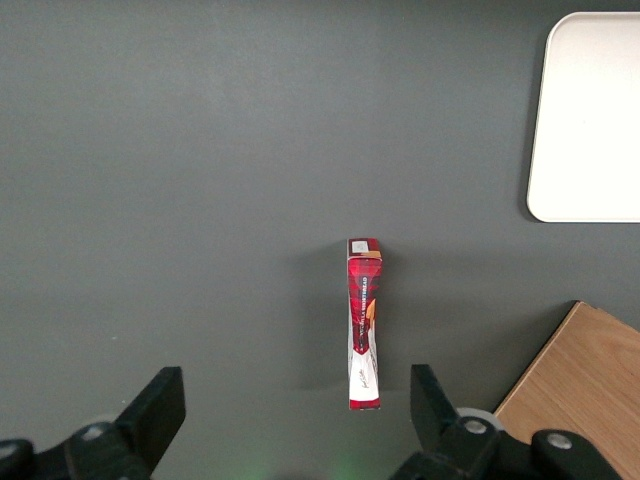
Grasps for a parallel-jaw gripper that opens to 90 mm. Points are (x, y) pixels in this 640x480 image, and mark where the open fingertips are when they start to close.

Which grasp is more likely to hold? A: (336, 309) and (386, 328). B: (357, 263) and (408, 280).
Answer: A

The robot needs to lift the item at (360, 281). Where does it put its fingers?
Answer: [[343, 329], [380, 329]]

